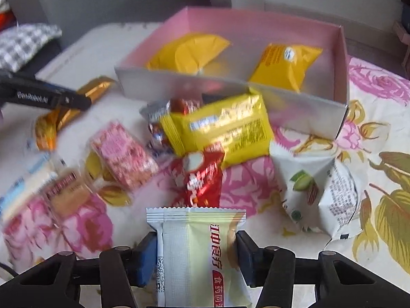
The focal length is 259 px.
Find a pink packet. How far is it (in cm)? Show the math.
Location: (124, 157)
Edges: (108, 169), (140, 143)
Size in pixels = sqrt((140 - 108)^2 + (169 - 143)^2) = 41 px
Physical size ≈ 3.7 cm
Depth = focal length * physical size / size in pixels = 259 * 3.7 / 41 = 23.4 cm
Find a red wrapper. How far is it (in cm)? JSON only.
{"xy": [200, 178], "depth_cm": 17.8}
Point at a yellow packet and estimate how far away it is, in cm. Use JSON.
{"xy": [220, 129], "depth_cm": 20.3}
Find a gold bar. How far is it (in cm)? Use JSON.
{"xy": [59, 119], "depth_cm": 26.8}
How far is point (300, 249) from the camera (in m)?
0.177
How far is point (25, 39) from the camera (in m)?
0.400
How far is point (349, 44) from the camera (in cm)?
88.1
